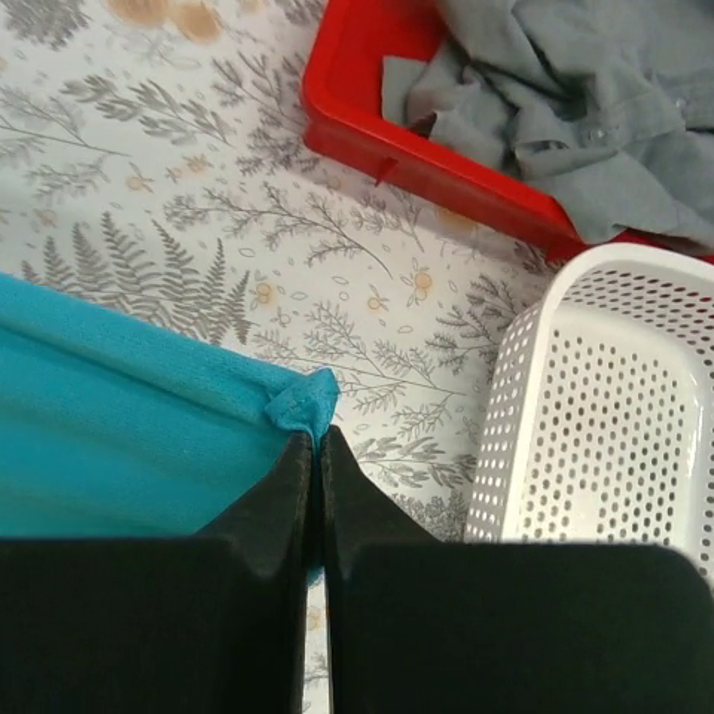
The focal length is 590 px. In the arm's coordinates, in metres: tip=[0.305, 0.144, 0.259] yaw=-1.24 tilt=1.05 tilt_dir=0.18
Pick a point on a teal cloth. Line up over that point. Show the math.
Teal cloth: at (17, 408)
Spot straight below the gripper: (231, 448)
Error right in the image ≈ -0.080 m
Error up in the image ≈ 0.008 m
Image right, in the arm's axes = (cos(yaw), sin(yaw)) = (cos(-1.24), sin(-1.24)) = (0.325, -0.946)
Image up, in the arm's axes = (-sin(yaw), cos(yaw)) = (0.946, 0.325)
Move = error right · image right + error up · image up = -0.080 · (0.325, -0.946) + 0.008 · (0.946, 0.325) = (-0.018, 0.078) m
Target = tip + move = (0.305, 0.144) + (-0.018, 0.078) = (0.287, 0.222) m
Distance to move = √((-0.018)² + 0.078²) = 0.080 m
Lined up to begin with (within 0.02 m)? 0.080 ≥ 0.02, so no
